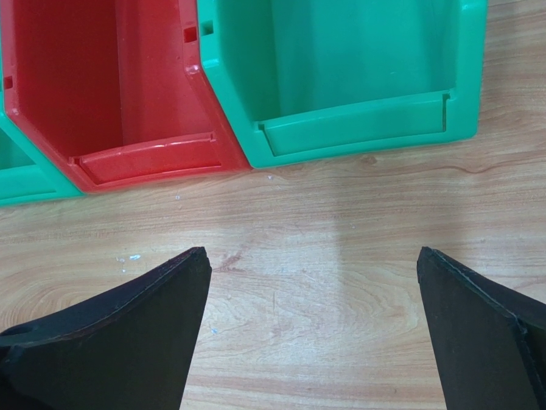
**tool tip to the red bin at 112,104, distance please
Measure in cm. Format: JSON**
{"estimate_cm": 21.2}

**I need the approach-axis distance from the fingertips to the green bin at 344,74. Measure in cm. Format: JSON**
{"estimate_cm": 13.7}

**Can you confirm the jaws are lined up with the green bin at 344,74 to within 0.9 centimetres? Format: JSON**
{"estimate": false}

